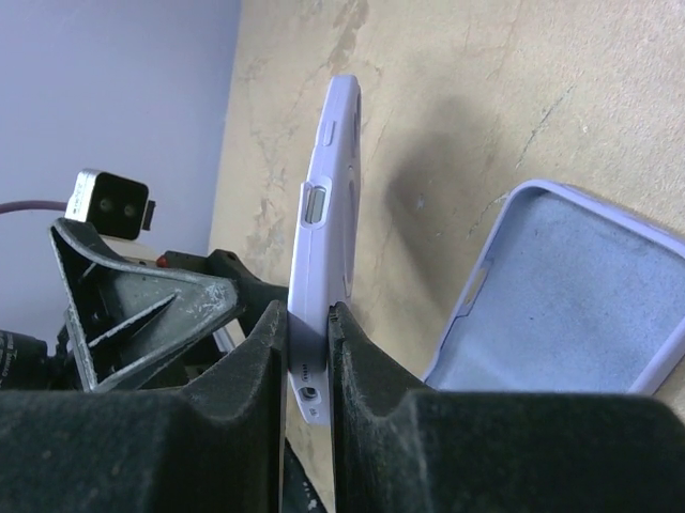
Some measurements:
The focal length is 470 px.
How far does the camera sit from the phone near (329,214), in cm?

14.8 cm

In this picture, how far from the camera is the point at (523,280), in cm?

18.8 cm

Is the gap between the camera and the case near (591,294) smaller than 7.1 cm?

No

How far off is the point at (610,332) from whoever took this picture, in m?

0.158 m

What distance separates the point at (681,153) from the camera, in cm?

14.7 cm

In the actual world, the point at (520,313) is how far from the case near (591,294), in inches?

1.2 in

